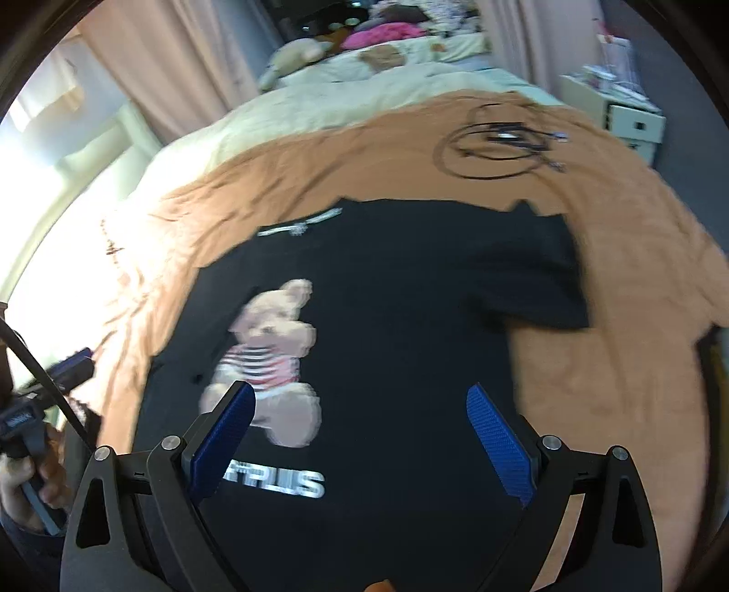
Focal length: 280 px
Q1. please estimate depth for pixel x=177, y=253
[cm]
A1. About 69.6 centimeters

Q2. please estimate depth for pixel x=455, y=431
[cm]
A2. About 23.6 centimeters

Q3. please estimate depth for pixel x=445, y=327
[cm]
A3. About 30.1 centimeters

Q4. please estimate depth for pixel x=209, y=422
[cm]
A4. About 8.4 centimeters

